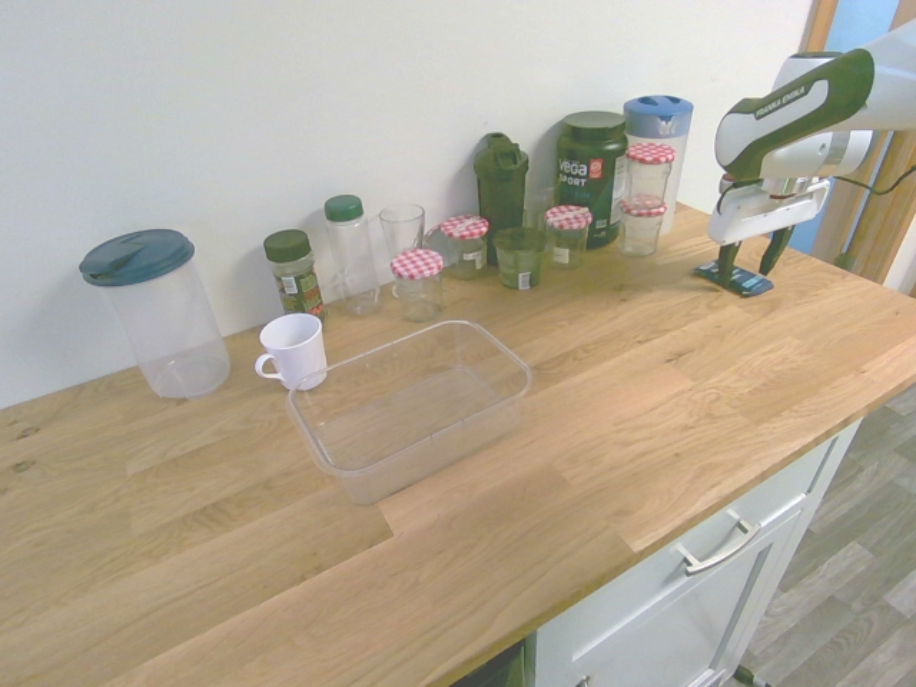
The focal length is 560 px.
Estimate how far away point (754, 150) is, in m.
0.66
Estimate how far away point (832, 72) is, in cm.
53.3
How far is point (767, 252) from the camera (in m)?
0.93
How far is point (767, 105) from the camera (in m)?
0.62
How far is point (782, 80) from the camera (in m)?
0.73
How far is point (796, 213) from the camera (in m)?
0.86
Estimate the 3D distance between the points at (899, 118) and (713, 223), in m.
0.33
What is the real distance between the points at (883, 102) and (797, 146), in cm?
16.5
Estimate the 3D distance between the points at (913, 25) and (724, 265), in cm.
44.5
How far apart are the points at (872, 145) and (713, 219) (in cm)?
21.1
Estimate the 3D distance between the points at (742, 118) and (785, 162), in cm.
7.5
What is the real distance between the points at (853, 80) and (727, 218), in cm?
31.0
